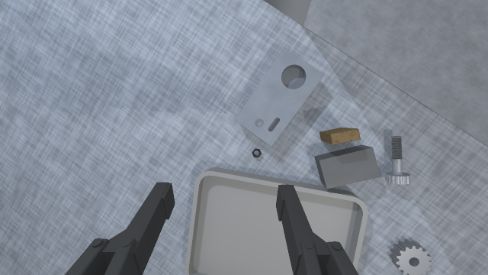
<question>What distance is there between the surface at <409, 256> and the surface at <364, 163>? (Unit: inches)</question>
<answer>6.0 inches</answer>
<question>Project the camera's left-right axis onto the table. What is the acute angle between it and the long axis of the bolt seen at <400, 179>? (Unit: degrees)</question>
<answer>86°</answer>
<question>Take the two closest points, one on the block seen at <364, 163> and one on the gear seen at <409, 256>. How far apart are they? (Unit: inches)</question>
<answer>4.5 inches</answer>
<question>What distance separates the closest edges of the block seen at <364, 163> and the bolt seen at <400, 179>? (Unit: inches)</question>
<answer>0.7 inches</answer>
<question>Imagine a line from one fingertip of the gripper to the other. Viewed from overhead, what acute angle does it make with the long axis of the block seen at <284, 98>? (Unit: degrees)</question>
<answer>56°</answer>
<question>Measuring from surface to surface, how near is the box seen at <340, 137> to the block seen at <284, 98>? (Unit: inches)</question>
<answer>1.8 inches</answer>
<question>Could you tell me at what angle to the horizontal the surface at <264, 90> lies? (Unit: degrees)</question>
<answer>0°</answer>
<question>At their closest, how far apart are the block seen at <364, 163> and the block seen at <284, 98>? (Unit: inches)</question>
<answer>2.5 inches</answer>
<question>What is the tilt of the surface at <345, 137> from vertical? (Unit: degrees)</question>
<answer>90°</answer>
